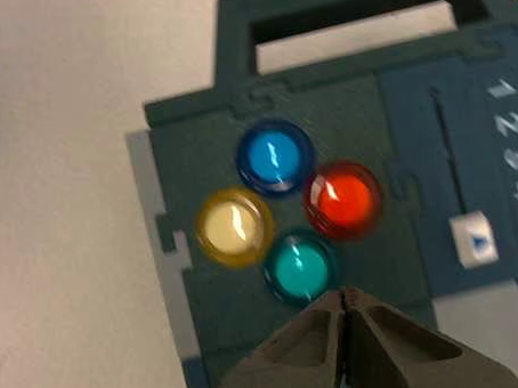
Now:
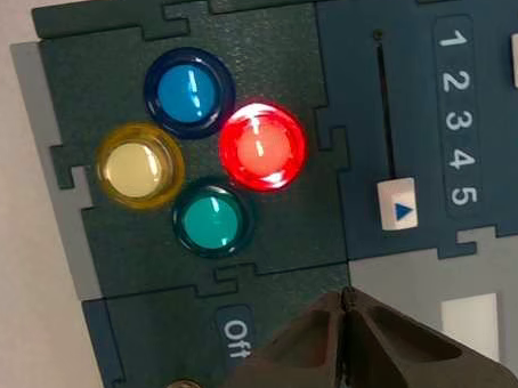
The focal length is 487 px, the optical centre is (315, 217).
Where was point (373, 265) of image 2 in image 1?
[455, 301]
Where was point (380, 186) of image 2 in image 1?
[452, 221]
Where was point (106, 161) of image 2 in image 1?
[204, 224]
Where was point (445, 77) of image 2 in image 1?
[500, 121]
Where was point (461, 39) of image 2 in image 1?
[509, 89]
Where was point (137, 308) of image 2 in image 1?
[233, 364]
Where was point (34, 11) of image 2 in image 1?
[145, 104]
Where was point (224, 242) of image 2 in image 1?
[313, 290]
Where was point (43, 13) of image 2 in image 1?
[152, 105]
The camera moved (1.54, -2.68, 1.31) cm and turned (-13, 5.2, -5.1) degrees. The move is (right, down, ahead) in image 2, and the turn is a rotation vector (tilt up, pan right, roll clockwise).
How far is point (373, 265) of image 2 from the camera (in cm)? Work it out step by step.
In image 1: (455, 301)
Lens distortion: small
With the camera's turn undone = (455, 301) rotated by (13, -5.2, 5.1) degrees = (404, 199)
Shift in y = 199 - 265 = -66 px
Pixels from centre = 199 - 217 = -18 px
Depth = (focal length · move down - pixels from centre · move ahead) / shift = (487 · (-2.68) - (-18) · 1.31) / (-66) = (-1305.16 - (-23.58)) / (-66) = -1281.58 / (-66) = 19.4 cm
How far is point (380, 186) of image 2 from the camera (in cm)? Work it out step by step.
In image 1: (452, 221)
Lens distortion: small
With the camera's turn undone = (452, 221) rotated by (13, -5.2, 5.1) degrees = (412, 120)
Shift in y = 120 - 186 = -66 px
Pixels from centre = 120 - 217 = -97 px
Depth = (focal length · move down - pixels from centre · move ahead) / shift = (487 · (-2.68) - (-97) · 1.31) / (-66) = (-1305.16 - (-127.07)) / (-66) = -1178.09 / (-66) = 17.8 cm
